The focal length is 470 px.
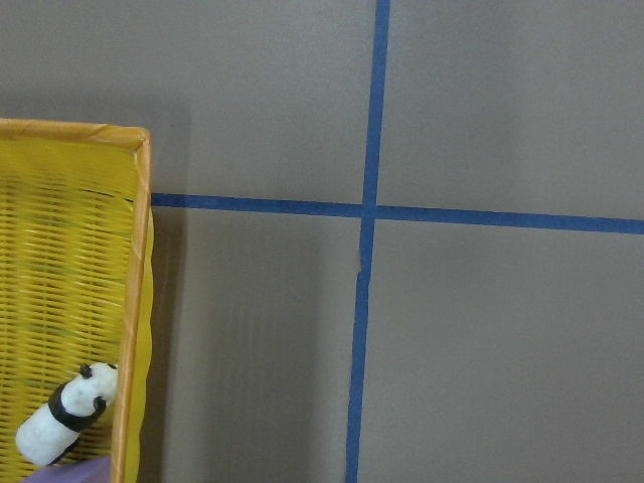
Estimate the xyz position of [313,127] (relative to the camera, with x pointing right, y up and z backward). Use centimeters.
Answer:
(-0.7, 8.4, -34.8)

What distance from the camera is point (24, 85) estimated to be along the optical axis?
1.217ft

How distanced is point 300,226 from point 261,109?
0.094 meters

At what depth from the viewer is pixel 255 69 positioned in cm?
35.2

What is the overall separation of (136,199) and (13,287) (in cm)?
15.3

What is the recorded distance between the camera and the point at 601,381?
32.9 cm

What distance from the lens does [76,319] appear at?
13.93 inches

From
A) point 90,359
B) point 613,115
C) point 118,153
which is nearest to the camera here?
point 118,153

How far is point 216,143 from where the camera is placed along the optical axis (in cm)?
35.4

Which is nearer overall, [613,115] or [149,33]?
[613,115]

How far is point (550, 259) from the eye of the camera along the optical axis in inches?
13.06

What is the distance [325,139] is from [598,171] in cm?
19.5

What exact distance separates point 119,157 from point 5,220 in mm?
133

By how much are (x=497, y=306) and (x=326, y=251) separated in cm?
13.0

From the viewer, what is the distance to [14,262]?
358 mm

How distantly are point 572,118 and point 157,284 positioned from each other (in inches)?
12.92

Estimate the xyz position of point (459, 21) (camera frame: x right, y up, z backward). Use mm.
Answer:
(99, 159, -338)

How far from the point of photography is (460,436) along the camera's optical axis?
1.106 ft

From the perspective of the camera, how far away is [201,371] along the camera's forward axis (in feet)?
1.161

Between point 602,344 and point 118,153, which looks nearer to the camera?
point 118,153

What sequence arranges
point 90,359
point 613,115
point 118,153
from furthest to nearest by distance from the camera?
point 90,359 > point 613,115 > point 118,153

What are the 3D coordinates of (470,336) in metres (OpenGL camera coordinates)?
(0.106, -0.070, -0.337)

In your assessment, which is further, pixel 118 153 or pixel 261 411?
pixel 261 411
